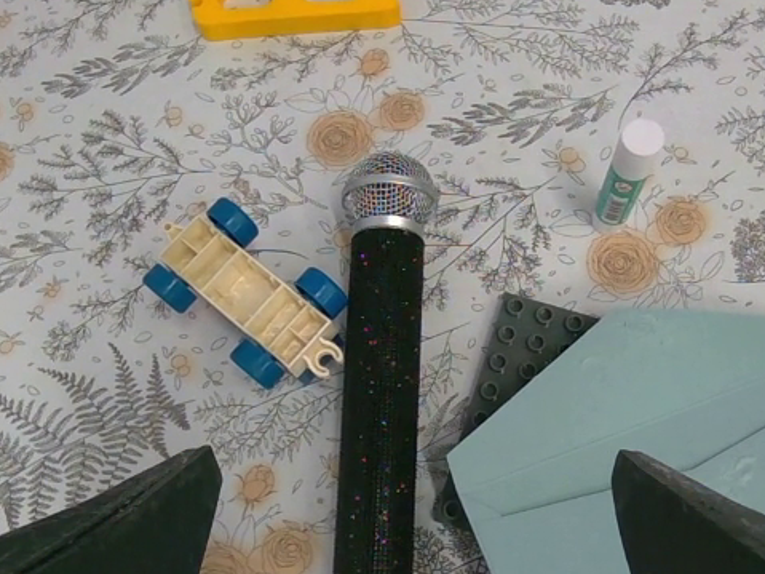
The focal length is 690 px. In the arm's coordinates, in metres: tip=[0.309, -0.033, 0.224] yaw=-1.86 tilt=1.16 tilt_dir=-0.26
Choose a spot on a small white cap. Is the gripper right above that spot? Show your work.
Small white cap: pixel (642, 133)
Going straight down, the gripper lands at: (444, 532)
Offset right in the picture ≈ 0.094 m
Offset up in the picture ≈ 0.171 m
Picture right, in the arm's axes = (cos(yaw), sin(yaw)) = (cos(-1.86), sin(-1.86)) = (-0.285, -0.958)
Picture up, in the arm's axes = (-sin(yaw), cos(yaw)) = (0.958, -0.285)
Move = offset right * picture right + offset up * picture up = 0.094 * (-0.285, -0.958) + 0.171 * (0.958, -0.285) = (0.137, -0.139) m
New position = tip + move = (0.309, -0.033) + (0.137, -0.139) = (0.446, -0.172) m
Distance to move = sqrt(0.137^2 + (-0.139)^2) = 0.195 m
Lined up (within 0.02 m)? 0.195 >= 0.02, so no
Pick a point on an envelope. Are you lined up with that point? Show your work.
Envelope: pixel (722, 392)
Going straight down, the gripper lands at: (444, 532)
Offset right in the picture ≈ 0.140 m
Offset up in the picture ≈ 0.067 m
Picture right, in the arm's axes = (cos(yaw), sin(yaw)) = (cos(-1.86), sin(-1.86)) = (-0.285, -0.958)
Picture up, in the arm's axes = (-sin(yaw), cos(yaw)) = (0.958, -0.285)
Move = offset right * picture right + offset up * picture up = 0.140 * (-0.285, -0.958) + 0.067 * (0.958, -0.285) = (0.024, -0.153) m
New position = tip + move = (0.309, -0.033) + (0.024, -0.153) = (0.333, -0.186) m
Distance to move = sqrt(0.024^2 + (-0.153)^2) = 0.155 m
Lined up (within 0.02 m)? 0.155 >= 0.02, so no
